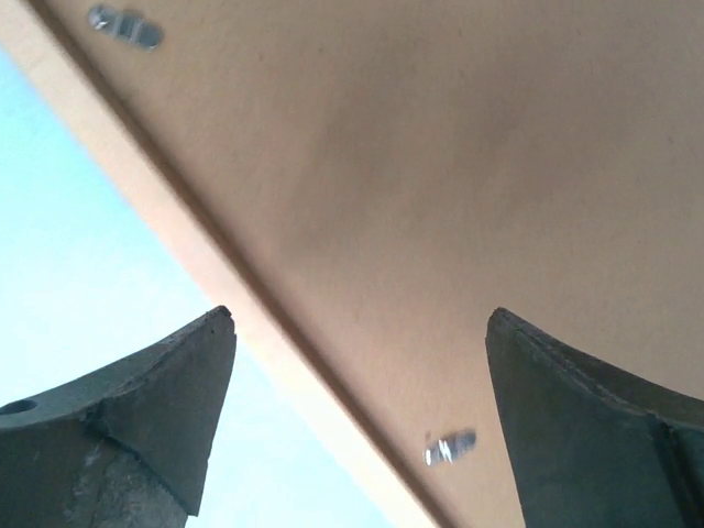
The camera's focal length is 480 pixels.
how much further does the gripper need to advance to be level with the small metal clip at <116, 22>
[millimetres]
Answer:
~83 mm
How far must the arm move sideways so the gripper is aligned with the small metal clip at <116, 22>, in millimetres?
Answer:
82 mm to the left
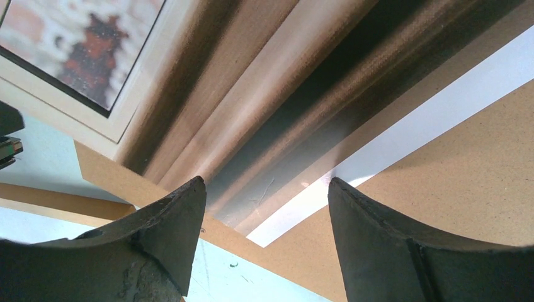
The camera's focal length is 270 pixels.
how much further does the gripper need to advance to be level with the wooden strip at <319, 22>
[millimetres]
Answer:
~31 mm
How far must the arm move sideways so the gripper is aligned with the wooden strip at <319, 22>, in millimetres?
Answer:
22 mm to the right
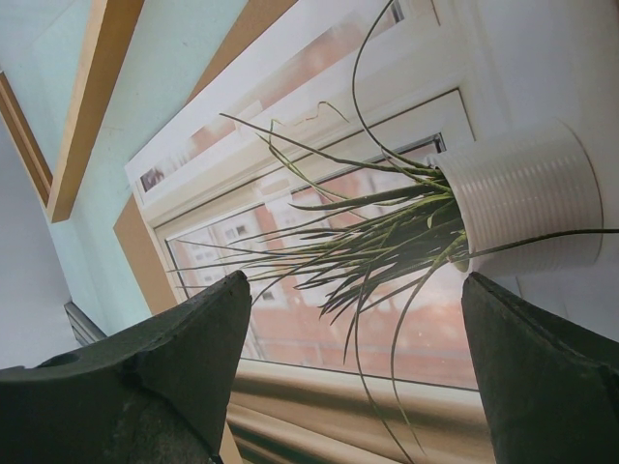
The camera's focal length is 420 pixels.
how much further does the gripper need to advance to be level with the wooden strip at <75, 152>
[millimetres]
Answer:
~213 mm
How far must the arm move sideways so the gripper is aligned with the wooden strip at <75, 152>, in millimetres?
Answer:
258 mm to the left
